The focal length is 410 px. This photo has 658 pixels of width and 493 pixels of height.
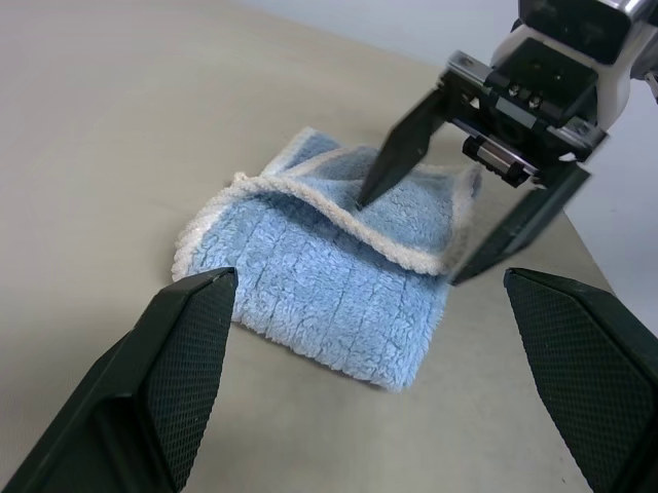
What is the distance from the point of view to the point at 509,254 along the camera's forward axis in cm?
17.5

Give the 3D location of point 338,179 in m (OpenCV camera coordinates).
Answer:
(0.005, -0.038, 0.222)

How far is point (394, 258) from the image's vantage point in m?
0.188

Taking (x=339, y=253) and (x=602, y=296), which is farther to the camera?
(x=339, y=253)

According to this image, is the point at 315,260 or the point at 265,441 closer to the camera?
the point at 265,441

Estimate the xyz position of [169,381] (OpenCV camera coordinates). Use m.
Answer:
(-0.026, 0.022, 0.065)

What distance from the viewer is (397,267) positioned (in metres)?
0.195

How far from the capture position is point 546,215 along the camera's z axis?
174mm

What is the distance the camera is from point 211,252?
0.176 metres

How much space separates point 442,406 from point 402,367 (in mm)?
22

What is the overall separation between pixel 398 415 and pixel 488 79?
0.149 m

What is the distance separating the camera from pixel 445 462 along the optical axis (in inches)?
5.82

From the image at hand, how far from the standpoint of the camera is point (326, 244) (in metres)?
0.194

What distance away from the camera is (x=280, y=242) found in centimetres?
18.9

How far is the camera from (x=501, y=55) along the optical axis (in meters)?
0.186

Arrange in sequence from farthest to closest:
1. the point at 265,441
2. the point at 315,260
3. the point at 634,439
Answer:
the point at 315,260, the point at 265,441, the point at 634,439

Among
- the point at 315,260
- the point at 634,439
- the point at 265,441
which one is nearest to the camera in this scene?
the point at 634,439

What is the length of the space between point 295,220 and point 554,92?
12.7cm

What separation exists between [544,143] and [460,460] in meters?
0.139

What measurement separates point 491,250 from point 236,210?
118mm

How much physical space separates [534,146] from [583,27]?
0.050 metres

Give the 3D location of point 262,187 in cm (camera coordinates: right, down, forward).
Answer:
(-3.1, -2.8, 18.8)

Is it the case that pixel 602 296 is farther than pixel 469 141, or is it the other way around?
pixel 469 141
